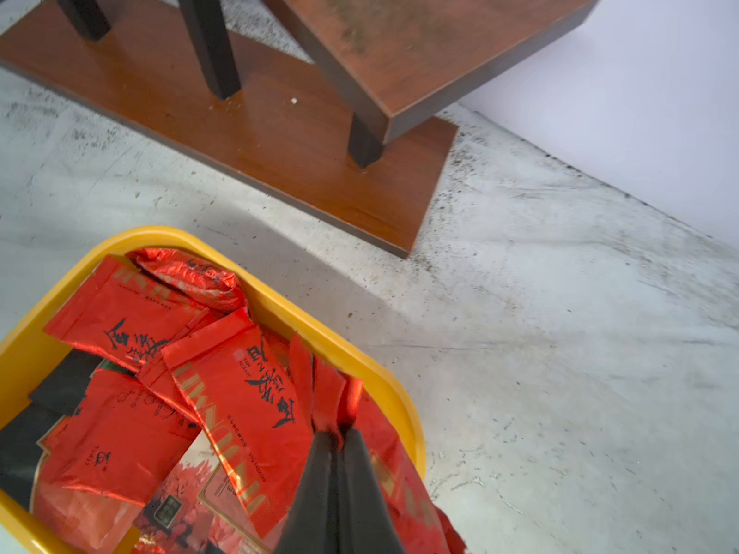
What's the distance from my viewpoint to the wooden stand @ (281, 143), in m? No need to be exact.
0.29

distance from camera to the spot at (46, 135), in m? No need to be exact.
0.27

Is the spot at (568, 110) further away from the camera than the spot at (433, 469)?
yes

